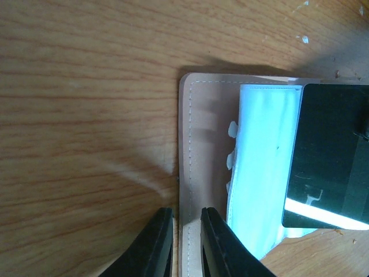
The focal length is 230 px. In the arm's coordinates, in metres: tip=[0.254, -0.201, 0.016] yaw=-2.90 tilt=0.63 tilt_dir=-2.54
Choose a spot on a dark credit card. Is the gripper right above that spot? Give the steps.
Dark credit card: pixel (331, 156)
Going straight down, the gripper lands at: (179, 216)
Error right in the image: about 0.088 m
Error up in the image: about 0.018 m
Image right, in the arm's axes = (cos(yaw), sin(yaw)) = (cos(-2.90), sin(-2.90)) = (-0.971, -0.239)
Image up, in the arm's axes = (-sin(yaw), cos(yaw)) = (0.239, -0.971)
Move = error right * image right + error up * image up = 0.088 * (-0.971, -0.239) + 0.018 * (0.239, -0.971) = (-0.081, -0.039) m
Goal = tip + move = (0.254, -0.201) + (-0.081, -0.039) = (0.173, -0.240) m
Distance to move = sqrt((-0.081)^2 + (-0.039)^2) = 0.090 m
Lined up (within 0.02 m)? 0.090 >= 0.02, so no
